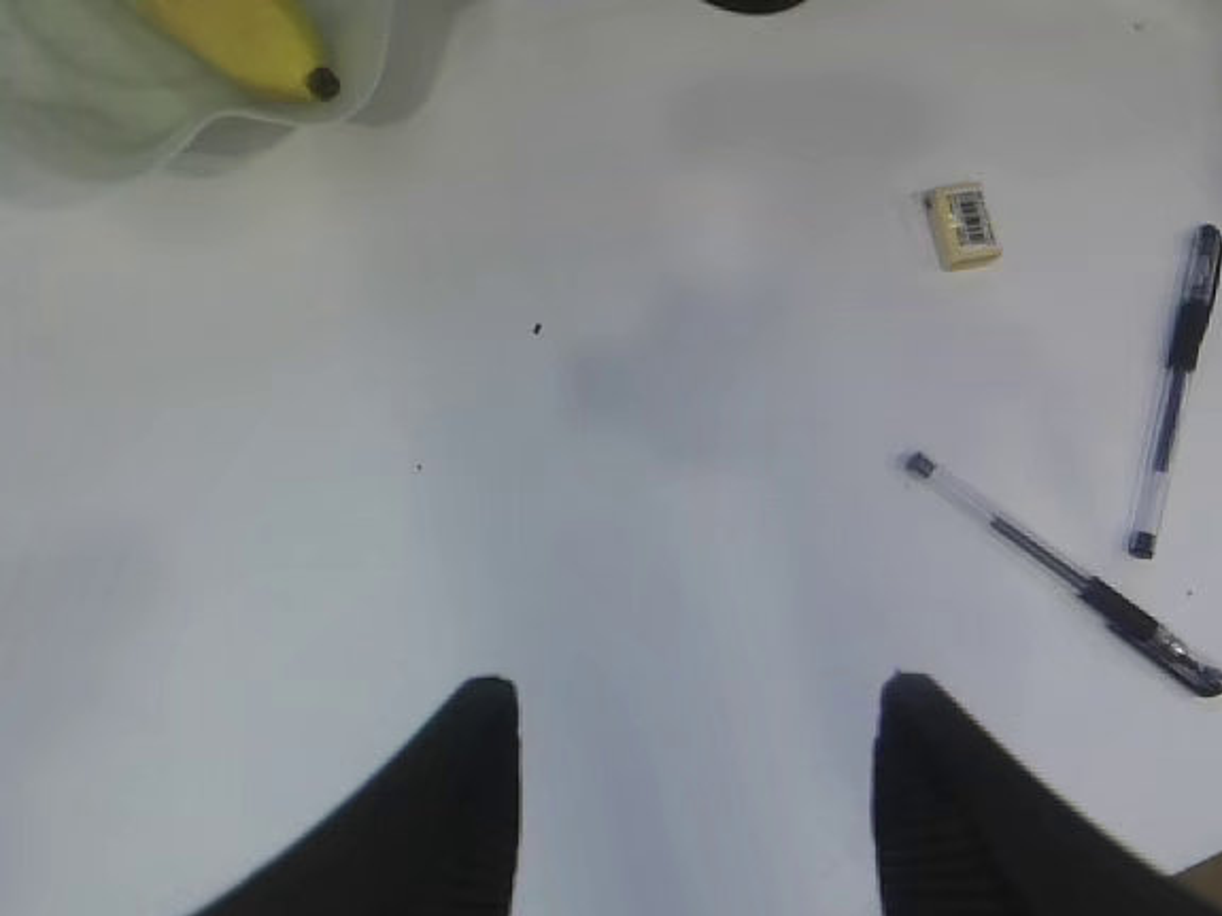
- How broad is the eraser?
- 0.9 inches
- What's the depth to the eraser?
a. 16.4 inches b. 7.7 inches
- a.
